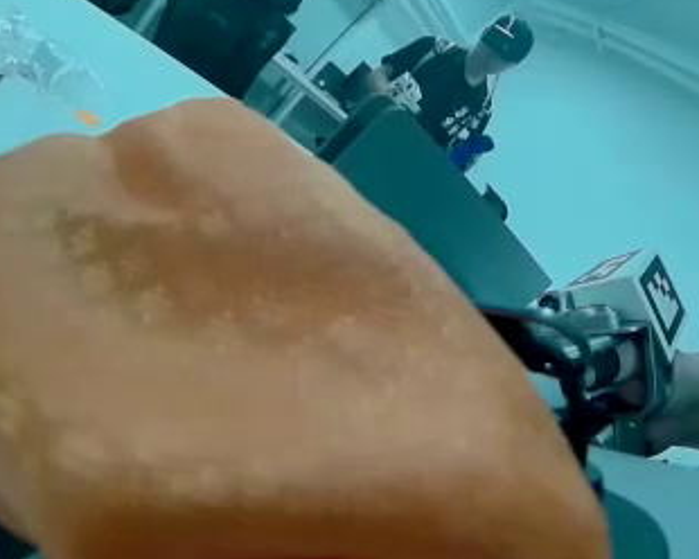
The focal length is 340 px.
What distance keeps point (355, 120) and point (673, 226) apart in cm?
221.3

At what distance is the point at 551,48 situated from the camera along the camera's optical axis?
2.126 m

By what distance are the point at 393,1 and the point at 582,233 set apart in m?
2.678

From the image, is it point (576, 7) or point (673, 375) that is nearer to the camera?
point (673, 375)

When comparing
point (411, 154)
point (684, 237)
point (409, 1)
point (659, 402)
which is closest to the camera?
point (659, 402)

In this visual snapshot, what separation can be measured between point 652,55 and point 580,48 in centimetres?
62.4

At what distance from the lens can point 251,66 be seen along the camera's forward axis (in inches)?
48.45

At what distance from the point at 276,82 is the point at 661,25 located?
321.5 centimetres

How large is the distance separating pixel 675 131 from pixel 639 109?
0.314 meters

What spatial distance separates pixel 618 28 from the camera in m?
1.643

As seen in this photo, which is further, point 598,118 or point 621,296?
point 598,118

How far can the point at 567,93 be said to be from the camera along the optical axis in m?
1.997

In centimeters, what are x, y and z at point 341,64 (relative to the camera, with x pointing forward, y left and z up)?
(296.7, 16.5, 204.4)

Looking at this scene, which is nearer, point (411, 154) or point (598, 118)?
point (411, 154)

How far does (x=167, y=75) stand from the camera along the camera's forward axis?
62.1 centimetres

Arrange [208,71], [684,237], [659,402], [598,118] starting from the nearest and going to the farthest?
[659,402], [208,71], [684,237], [598,118]

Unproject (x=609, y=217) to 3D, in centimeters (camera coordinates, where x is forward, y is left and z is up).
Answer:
(170.6, -161.8, 38.4)

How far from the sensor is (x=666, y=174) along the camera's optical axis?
149.3 centimetres

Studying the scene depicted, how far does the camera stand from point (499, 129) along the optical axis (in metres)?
2.304

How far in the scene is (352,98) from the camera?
9.305 ft

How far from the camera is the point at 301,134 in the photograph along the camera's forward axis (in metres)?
3.001

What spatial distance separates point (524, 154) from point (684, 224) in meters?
1.220

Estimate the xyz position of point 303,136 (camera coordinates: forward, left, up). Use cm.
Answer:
(302.2, 45.9, 128.7)
